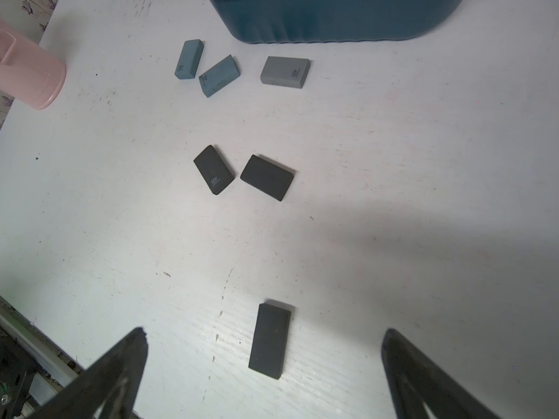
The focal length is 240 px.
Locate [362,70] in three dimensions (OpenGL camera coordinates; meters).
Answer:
(0.073, 0.117, -0.217)

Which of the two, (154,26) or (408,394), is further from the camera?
(154,26)

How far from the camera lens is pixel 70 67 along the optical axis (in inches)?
14.68

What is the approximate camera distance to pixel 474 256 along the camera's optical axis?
0.166 m

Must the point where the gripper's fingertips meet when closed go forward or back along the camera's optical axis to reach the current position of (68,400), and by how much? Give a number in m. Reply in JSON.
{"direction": "back", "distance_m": 0.038}

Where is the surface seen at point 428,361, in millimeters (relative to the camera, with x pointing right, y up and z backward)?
(47, -45, -79)

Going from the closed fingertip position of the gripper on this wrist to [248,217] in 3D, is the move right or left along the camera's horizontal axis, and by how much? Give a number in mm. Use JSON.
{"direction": "left", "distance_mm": 22}

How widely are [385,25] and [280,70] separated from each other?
0.092m

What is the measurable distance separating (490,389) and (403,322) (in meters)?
0.052

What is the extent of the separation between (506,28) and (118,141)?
1.314 feet

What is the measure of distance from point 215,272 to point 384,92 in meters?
0.209

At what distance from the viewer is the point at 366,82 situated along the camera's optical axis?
0.213m

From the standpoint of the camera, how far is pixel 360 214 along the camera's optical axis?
0.626 ft

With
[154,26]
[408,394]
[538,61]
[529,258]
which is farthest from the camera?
[154,26]

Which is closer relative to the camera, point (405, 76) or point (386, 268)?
point (386, 268)

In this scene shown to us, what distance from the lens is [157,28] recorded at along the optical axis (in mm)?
323

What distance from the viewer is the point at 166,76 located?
0.966 feet

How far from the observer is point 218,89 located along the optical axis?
25.9 centimetres

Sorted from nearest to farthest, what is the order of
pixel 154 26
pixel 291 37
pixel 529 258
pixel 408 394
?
pixel 408 394
pixel 529 258
pixel 291 37
pixel 154 26

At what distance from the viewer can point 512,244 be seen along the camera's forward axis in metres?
0.162

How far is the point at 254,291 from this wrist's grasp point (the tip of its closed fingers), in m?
0.108

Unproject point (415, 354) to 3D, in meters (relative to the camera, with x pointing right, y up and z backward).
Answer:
(0.044, -0.044, -0.081)

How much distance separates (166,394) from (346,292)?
0.593ft

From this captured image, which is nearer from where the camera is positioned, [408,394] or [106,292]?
[408,394]

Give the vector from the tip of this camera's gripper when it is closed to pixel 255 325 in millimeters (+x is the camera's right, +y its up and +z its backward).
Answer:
(-13, -39, -99)

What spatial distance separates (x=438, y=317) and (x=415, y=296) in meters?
0.017

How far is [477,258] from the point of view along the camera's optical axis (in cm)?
16.5
